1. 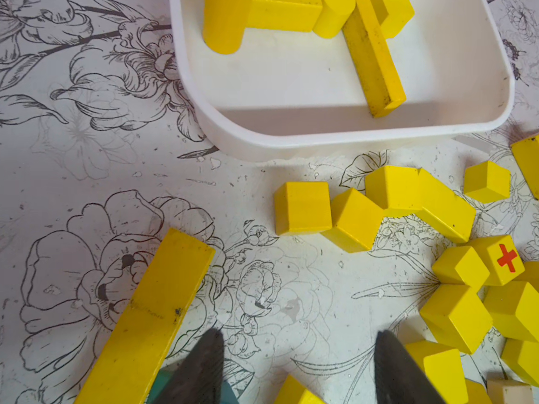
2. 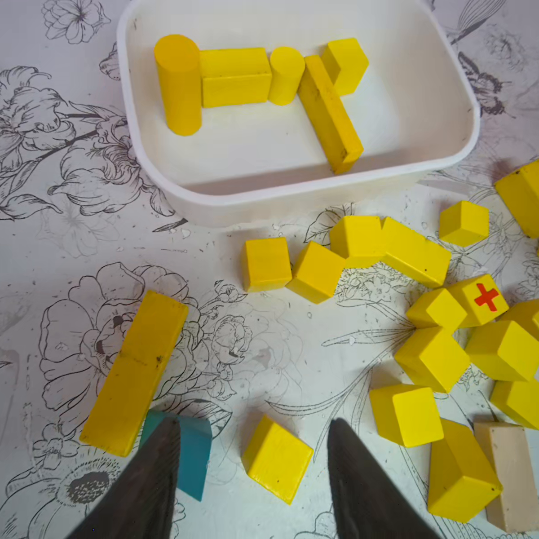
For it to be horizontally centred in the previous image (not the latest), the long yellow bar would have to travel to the left.
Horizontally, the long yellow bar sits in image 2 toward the left.
